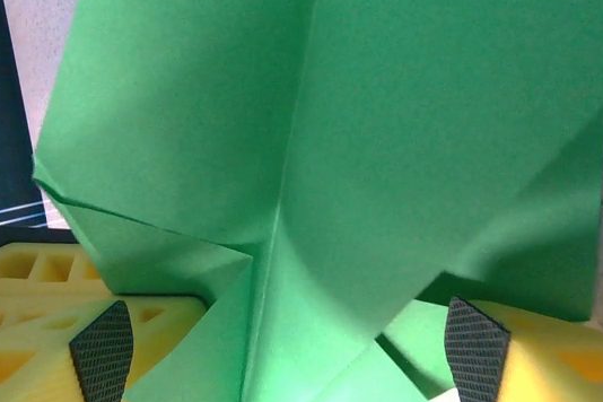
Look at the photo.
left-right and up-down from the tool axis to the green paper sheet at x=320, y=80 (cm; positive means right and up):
(1, 5)
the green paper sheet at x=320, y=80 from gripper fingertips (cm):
5
